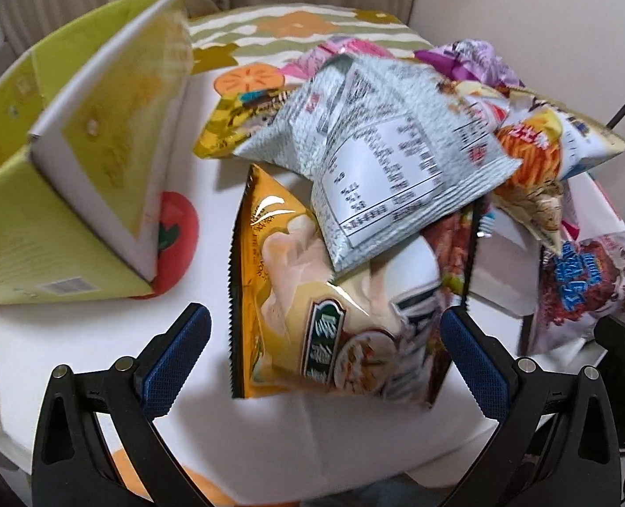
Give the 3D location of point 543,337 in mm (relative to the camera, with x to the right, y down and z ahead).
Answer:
(159, 64, 132)

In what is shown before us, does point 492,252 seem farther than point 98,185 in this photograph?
Yes

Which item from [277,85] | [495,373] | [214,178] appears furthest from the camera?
[277,85]

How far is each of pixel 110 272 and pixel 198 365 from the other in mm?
71

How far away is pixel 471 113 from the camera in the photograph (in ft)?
0.32

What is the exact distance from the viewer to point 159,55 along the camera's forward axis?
129 mm

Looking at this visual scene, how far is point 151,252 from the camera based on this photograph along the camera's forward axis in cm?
14.8

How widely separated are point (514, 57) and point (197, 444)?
1.10m

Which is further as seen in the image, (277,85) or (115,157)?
(277,85)

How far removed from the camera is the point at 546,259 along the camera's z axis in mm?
141

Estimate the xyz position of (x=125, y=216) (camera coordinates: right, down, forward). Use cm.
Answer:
(-9.6, -1.7, 11.4)

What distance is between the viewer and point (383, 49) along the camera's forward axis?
0.19 meters

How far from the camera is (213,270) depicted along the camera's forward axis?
0.16m

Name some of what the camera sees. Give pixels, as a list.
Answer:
- green box (75, 158)
- orange snack bag (282, 286)

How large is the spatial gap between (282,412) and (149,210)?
0.467 ft

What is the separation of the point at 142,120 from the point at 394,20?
119.7 centimetres

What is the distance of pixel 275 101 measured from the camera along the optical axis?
0.17 m

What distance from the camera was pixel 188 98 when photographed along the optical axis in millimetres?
234
